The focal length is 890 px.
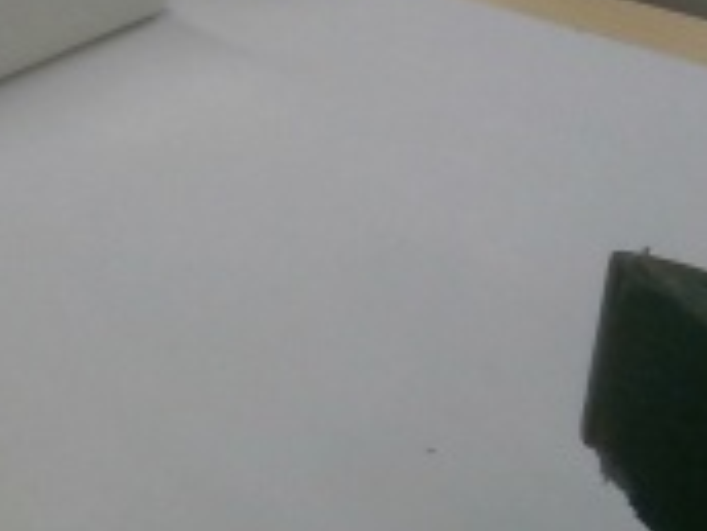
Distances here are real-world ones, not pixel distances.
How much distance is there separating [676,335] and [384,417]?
162 mm

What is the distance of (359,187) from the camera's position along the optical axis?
33.0cm

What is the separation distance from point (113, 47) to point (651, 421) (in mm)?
359

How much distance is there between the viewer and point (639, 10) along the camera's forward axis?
50.7cm

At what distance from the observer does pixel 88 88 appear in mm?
374

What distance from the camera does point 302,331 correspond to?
271 millimetres

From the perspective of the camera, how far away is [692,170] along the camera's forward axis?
34.9 centimetres

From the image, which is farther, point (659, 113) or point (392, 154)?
point (659, 113)

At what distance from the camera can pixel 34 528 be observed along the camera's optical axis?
0.690 ft

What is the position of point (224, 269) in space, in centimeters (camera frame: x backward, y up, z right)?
(-28.9, -0.1, -4.3)

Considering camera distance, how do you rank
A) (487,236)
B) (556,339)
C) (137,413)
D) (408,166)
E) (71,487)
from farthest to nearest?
1. (408,166)
2. (487,236)
3. (556,339)
4. (137,413)
5. (71,487)

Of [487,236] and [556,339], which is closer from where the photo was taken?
[556,339]

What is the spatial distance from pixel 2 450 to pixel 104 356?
4.2cm

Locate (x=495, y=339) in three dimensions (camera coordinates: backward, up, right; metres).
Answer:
(-0.274, -0.021, 0.039)

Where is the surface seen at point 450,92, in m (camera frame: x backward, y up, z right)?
(-0.387, 0.073, 0.038)

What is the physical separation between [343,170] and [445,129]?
0.166ft

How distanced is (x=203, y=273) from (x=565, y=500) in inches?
4.92

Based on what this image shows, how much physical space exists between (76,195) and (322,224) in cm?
9.0

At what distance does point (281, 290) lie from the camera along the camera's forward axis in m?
0.284

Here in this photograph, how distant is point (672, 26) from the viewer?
0.491 m

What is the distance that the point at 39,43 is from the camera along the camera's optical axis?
1.245ft

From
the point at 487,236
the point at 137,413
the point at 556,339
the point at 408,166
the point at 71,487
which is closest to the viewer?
the point at 71,487

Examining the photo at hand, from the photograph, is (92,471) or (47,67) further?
(47,67)
